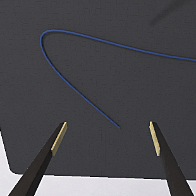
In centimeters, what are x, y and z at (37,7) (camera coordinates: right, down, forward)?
(-10.2, -15.7, 28.6)

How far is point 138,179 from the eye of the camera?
1.454 feet

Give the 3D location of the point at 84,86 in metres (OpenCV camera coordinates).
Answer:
(-0.025, -0.024, 0.344)

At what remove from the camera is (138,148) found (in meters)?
0.399

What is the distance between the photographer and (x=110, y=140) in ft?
1.303

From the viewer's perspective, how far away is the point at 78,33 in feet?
0.965

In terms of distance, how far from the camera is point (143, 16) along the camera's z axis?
26.9 centimetres

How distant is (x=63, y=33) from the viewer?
0.301 metres

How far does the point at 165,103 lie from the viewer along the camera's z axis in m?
0.339

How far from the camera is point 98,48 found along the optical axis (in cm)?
30.5

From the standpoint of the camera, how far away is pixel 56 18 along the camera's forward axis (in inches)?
11.43
